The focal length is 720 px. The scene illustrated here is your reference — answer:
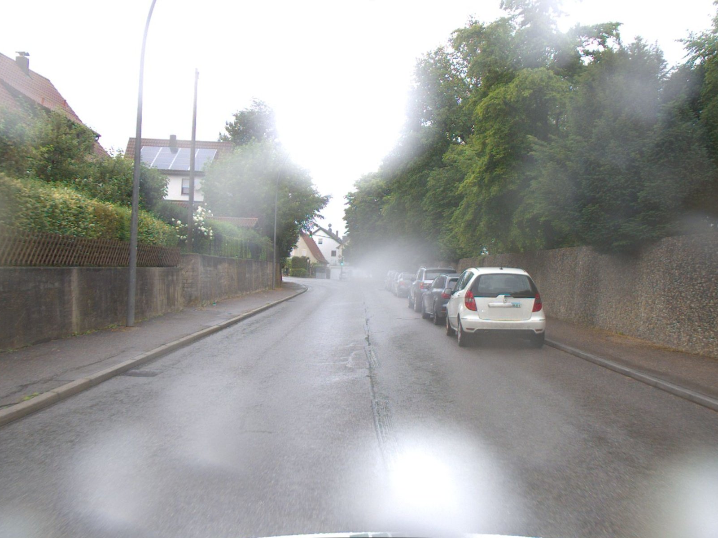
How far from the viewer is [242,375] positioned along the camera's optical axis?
10344 mm

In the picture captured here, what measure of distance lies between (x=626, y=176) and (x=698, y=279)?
2964 millimetres

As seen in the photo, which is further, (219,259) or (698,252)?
(219,259)

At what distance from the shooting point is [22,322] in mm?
12000

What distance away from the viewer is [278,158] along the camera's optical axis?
50.9 meters

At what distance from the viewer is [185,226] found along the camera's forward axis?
26.6 meters

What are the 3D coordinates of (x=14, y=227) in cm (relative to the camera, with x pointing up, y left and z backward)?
(66, 578, -1223)

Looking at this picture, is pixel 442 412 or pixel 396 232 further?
pixel 396 232

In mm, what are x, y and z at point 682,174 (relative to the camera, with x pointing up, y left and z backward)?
(1904, -6826, -15184)

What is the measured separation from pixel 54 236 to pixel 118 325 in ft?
11.3

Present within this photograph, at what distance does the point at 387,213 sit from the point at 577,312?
54.3m

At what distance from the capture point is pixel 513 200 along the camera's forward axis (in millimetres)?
25849

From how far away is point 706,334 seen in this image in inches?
528

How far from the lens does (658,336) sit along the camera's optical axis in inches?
613

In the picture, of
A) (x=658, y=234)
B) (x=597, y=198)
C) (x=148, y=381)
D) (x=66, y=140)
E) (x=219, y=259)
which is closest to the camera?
(x=148, y=381)

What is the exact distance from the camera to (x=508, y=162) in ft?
82.0

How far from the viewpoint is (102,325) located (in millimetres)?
15769

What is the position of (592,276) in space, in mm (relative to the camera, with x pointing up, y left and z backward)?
(-202, -6533, -20186)

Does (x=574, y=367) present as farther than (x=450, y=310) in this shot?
No

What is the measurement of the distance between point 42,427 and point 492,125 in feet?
71.3

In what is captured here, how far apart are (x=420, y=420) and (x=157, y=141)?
5660 cm

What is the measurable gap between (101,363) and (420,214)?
1913 inches

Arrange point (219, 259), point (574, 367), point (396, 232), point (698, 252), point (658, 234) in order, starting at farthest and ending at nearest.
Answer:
point (396, 232), point (219, 259), point (658, 234), point (698, 252), point (574, 367)
